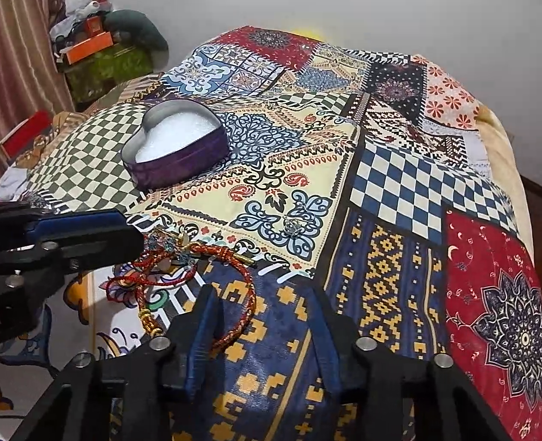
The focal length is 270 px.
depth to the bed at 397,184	20 cm
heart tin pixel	177,137
